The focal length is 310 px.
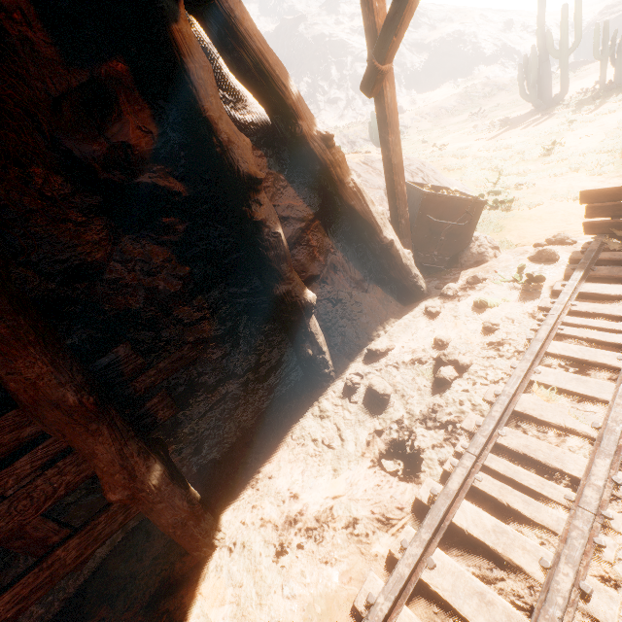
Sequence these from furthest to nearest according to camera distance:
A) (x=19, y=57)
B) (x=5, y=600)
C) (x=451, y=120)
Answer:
(x=451, y=120) > (x=5, y=600) > (x=19, y=57)

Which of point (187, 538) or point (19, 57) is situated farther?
point (187, 538)

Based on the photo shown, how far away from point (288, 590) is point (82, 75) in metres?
3.86

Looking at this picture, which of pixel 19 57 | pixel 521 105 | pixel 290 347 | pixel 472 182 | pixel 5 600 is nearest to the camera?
pixel 19 57

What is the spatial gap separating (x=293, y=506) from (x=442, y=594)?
1.32 metres

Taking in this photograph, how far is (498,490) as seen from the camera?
7.66ft

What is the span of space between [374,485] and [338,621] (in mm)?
937

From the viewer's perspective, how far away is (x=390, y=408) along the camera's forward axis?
11.1 feet

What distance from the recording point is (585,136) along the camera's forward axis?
35.1ft

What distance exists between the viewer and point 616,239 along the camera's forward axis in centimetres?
424

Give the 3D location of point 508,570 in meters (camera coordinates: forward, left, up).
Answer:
(1.98, -1.26, -1.66)

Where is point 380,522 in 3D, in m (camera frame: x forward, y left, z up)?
(2.50, -0.56, -1.70)

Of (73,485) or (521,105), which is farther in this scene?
(521,105)

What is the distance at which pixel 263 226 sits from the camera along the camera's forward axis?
9.38 feet

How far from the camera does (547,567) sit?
1.88 metres

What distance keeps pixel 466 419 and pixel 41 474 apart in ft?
11.0

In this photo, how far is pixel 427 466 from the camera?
273 cm

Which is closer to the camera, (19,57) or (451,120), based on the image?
(19,57)

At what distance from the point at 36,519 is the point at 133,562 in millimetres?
1323

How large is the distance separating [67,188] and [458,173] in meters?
13.6

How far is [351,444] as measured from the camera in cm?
323

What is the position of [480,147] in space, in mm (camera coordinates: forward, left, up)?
(13266, -7234, 6985)

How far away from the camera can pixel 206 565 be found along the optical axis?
2.62 metres
